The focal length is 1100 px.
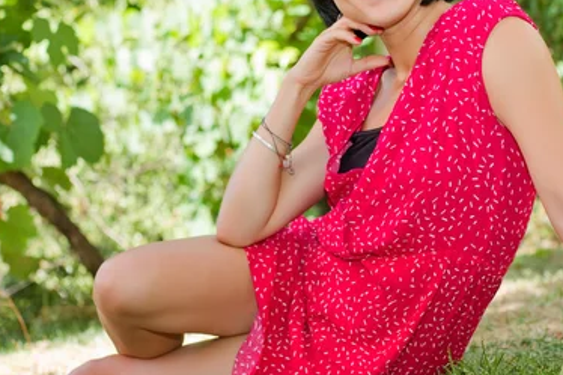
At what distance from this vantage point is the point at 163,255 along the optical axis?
2.45m

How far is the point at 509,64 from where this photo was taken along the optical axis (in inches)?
85.5

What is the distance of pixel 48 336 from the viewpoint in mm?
5106

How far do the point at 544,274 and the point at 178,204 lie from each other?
2616 mm

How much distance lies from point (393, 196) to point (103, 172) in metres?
4.62

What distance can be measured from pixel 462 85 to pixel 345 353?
63 cm

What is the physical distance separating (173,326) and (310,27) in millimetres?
2988

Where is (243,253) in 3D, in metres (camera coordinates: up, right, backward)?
(-0.15, -0.09, -2.52)

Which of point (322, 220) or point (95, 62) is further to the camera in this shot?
point (95, 62)

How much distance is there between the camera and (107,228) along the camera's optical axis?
670 centimetres

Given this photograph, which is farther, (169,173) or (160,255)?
(169,173)

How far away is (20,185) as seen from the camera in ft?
15.0

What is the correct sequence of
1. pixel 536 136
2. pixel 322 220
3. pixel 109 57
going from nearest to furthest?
1. pixel 536 136
2. pixel 322 220
3. pixel 109 57

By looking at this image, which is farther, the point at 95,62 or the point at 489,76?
the point at 95,62

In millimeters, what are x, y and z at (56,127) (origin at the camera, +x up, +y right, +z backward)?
(196, -729, -3619)

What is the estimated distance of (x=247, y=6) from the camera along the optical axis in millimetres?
5316

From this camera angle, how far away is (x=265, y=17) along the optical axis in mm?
5329

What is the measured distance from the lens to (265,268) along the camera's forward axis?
249 centimetres

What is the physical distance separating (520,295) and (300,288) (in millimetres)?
1827

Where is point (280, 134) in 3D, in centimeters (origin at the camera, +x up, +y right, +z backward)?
(12, 0, -254)

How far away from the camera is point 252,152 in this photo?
2.56m

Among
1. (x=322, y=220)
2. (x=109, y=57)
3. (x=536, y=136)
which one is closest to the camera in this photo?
(x=536, y=136)

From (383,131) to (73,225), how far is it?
2.73m
